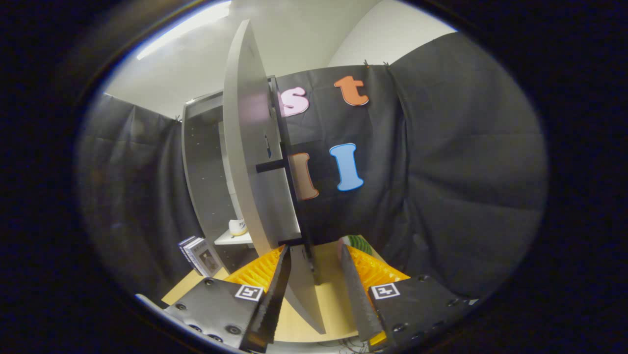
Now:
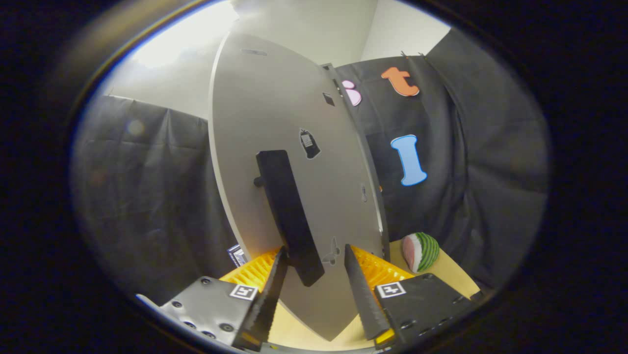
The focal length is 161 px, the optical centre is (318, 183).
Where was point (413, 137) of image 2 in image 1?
[352, 146]
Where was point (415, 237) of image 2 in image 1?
[347, 239]
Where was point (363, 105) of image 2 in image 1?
[309, 112]
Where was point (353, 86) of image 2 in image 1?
[303, 93]
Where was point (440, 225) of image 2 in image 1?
[378, 229]
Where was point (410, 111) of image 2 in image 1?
[354, 120]
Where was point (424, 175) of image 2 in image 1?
[360, 181]
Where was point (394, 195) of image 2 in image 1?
[330, 199]
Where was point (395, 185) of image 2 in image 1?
[331, 189]
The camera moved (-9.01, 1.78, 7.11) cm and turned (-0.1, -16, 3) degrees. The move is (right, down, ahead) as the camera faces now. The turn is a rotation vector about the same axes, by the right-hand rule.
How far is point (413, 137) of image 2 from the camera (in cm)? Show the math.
Match in image 1: (352, 146)
Lens distortion: too large to triangulate
Depth ≈ 71.4 cm
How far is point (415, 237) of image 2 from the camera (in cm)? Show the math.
Match in image 1: (347, 239)
Lens distortion: too large to triangulate
Depth ≈ 59.2 cm
